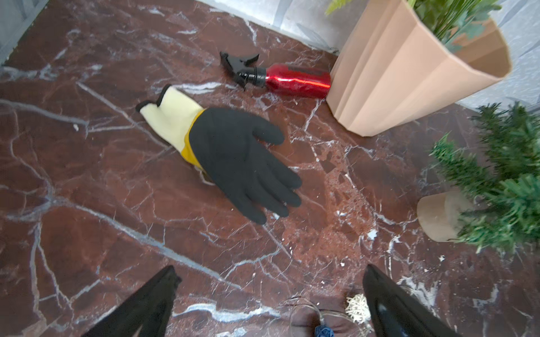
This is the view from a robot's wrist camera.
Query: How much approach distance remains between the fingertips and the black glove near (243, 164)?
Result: Counting only the direction the gripper points, the black glove near (243, 164) is ahead of the jaw tips by 16.7 cm.
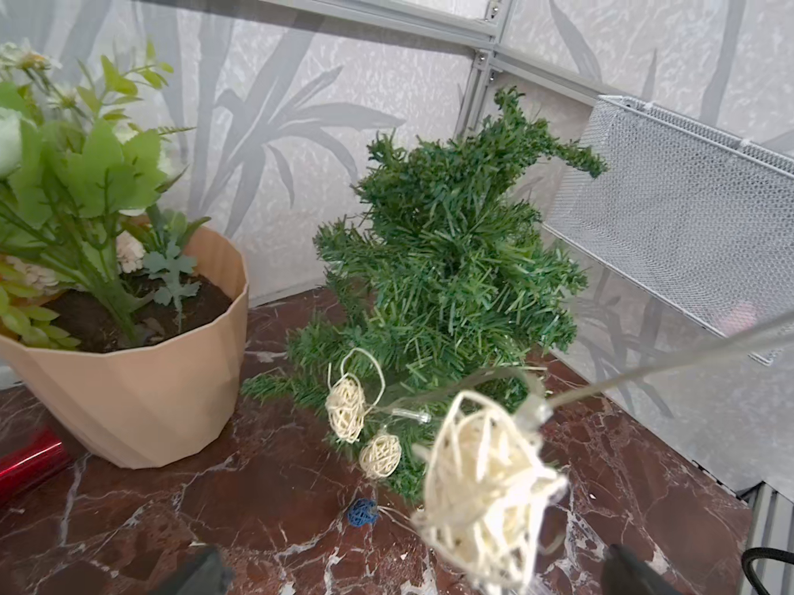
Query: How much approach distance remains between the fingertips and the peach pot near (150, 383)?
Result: Counting only the direction the gripper points, the peach pot near (150, 383) is ahead of the jaw tips by 20.3 cm.
